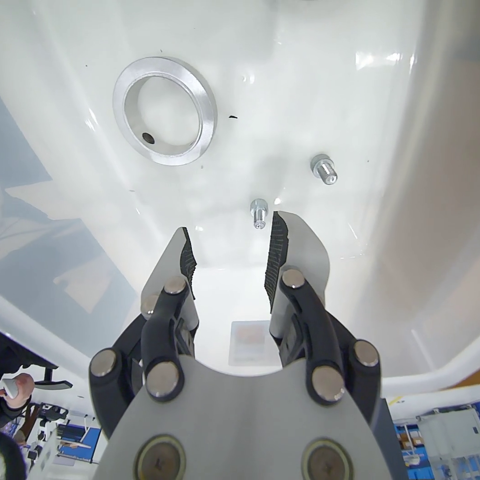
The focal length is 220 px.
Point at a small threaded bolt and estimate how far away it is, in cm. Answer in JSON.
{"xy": [260, 210], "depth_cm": 14.7}
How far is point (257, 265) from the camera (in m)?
0.194
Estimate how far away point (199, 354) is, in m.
0.149
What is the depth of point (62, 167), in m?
0.138
